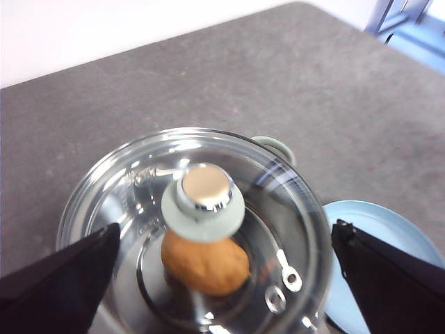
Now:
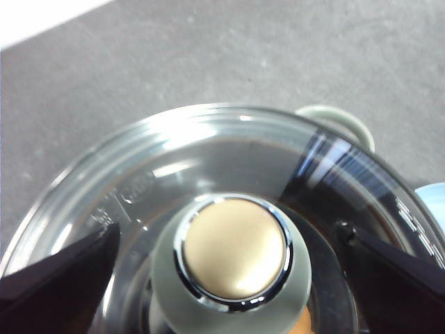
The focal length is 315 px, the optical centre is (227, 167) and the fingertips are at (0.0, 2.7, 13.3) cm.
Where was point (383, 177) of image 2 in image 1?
[299, 183]
